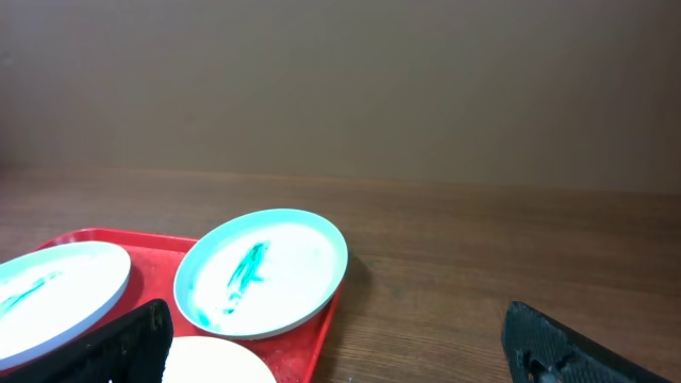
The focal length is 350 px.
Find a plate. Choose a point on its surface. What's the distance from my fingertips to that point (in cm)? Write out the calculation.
Where the fingertips would meet: at (336, 316), depth ≈ 9.5 cm
Plate: at (261, 271), depth ≈ 37.7 cm
Ahead = object depth − fingertip depth = 37.7 − 9.5 = 28.2 cm
Right of the fingertips ≈ -8.3 cm
Down from the fingertips ≈ 5.4 cm
Distance = √(ahead² + right² + down²) = √(28.2² + (-8.3)² + 5.4²) = 29.9 cm
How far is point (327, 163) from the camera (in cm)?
64.0
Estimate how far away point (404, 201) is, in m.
0.545
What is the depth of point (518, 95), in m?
0.519
